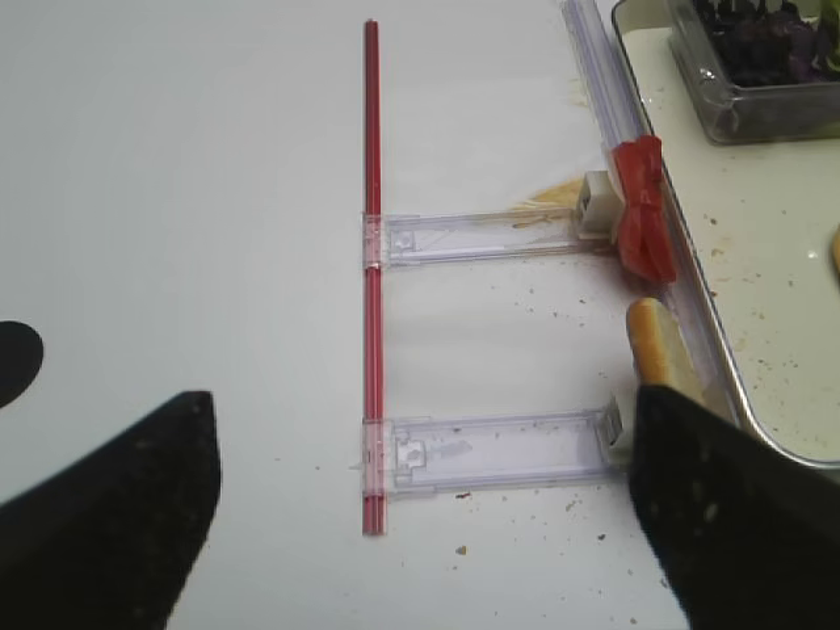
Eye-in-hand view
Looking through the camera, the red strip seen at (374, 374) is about 35.8 centimeters away.
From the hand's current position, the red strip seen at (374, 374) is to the left.
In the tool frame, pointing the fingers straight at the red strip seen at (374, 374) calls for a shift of 2.5 centimeters to the left and 10.7 centimeters down.
